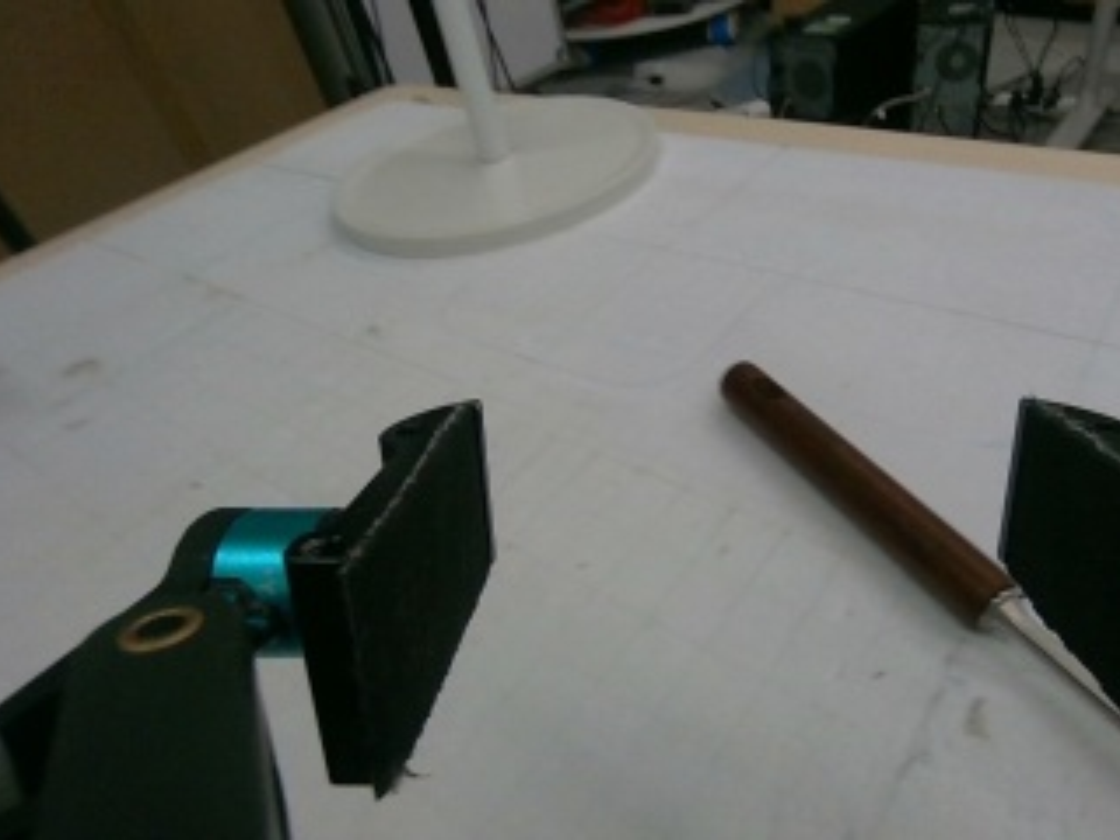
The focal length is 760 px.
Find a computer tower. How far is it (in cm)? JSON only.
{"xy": [953, 40], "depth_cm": 156.5}
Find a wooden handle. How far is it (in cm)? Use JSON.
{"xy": [897, 519], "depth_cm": 21.7}
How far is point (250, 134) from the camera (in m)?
1.88
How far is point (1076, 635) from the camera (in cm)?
8.6
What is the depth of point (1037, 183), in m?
0.37
